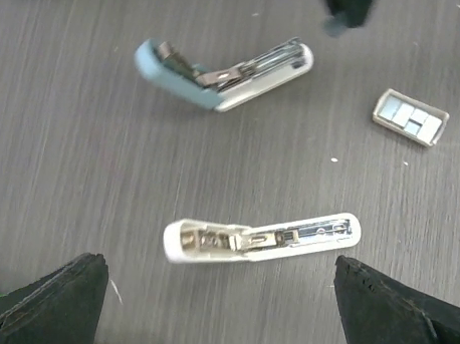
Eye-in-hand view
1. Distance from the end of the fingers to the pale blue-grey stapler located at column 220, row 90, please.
0.249 metres.
